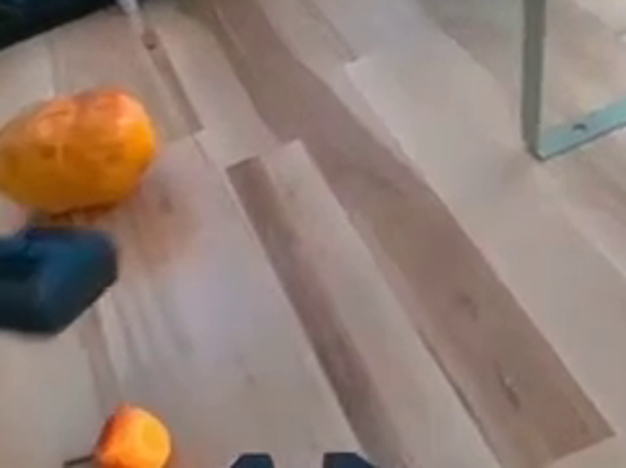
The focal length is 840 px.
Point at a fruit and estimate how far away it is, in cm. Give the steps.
Pixel: (71, 153)
Opposite edges: (60, 97), (82, 208)
Apparent size = sqrt((82 - 60)^2 + (208 - 97)^2) = 113 px
Actual size ≈ 5.9 cm
Distance from the camera = focal length * actual size / apparent size = 840 * 5.9 / 113 = 43.9 cm
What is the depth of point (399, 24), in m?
0.50
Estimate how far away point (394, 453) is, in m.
0.33
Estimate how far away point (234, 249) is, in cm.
42.2
